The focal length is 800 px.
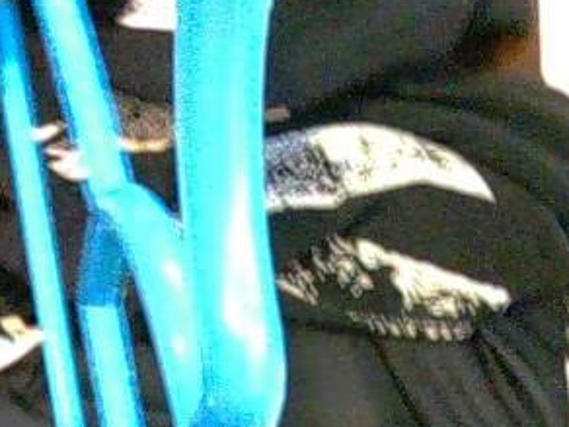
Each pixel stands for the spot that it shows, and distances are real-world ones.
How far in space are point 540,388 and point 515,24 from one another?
0.20 meters

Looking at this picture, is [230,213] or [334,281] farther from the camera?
[334,281]

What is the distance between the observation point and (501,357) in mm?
348

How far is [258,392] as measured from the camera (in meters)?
0.06

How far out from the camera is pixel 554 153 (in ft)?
1.24

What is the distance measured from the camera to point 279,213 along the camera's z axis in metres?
0.35

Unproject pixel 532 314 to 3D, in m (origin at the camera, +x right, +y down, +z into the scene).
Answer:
(0.104, 0.044, 0.354)

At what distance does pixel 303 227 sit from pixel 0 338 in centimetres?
15.4

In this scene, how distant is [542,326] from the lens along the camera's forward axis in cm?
35.5

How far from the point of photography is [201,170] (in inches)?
2.48

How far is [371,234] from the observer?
0.35 m

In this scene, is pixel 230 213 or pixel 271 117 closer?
pixel 230 213

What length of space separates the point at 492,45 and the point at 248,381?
0.42 meters

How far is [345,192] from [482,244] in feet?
0.20

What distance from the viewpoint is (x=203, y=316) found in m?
0.06

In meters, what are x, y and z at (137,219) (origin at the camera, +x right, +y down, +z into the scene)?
(-0.015, 0.001, 0.081)

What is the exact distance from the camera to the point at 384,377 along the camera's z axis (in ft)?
1.17

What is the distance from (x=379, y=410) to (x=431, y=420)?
2.3 centimetres

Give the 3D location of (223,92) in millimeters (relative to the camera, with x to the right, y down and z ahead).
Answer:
(-5, -9, 64)

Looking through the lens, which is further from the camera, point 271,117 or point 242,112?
point 271,117
